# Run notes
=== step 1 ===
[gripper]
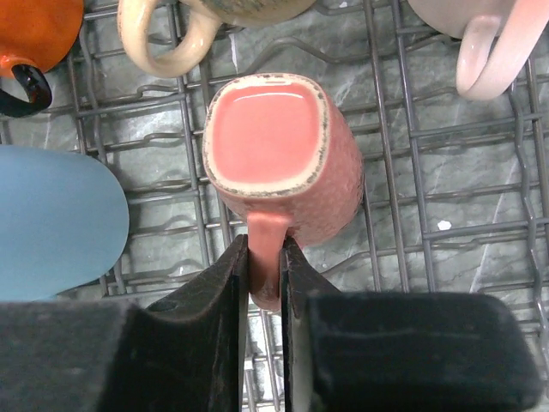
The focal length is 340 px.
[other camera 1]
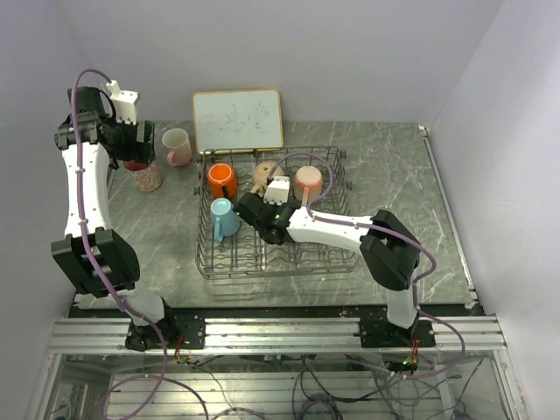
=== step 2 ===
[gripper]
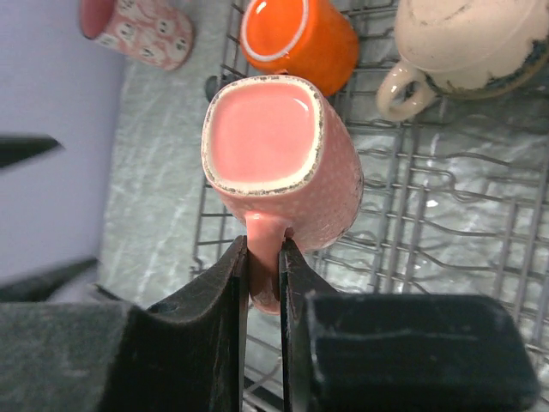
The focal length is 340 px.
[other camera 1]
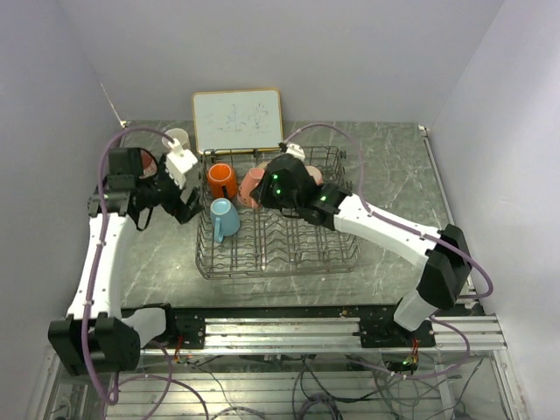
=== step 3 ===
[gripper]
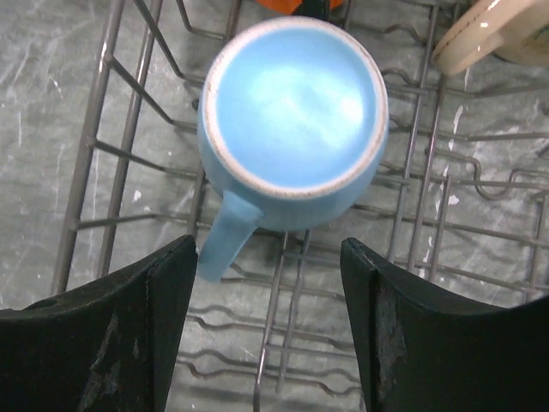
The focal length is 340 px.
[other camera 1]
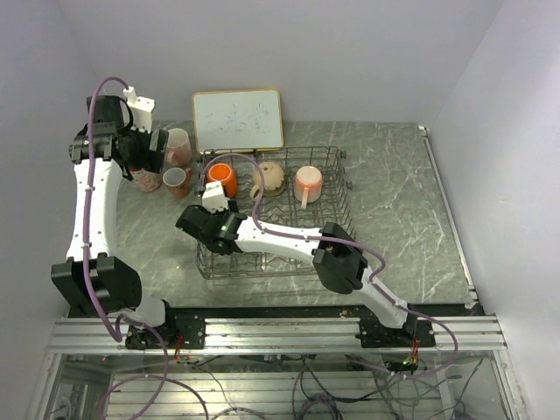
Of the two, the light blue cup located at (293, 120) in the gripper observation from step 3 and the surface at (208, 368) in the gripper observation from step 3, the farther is the surface at (208, 368) in the gripper observation from step 3.
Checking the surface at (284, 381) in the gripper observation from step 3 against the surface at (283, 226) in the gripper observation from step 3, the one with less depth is the surface at (283, 226) in the gripper observation from step 3.
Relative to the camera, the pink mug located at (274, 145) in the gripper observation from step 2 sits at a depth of 111 millimeters.
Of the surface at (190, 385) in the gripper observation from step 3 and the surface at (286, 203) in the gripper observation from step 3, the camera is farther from the surface at (190, 385) in the gripper observation from step 3.
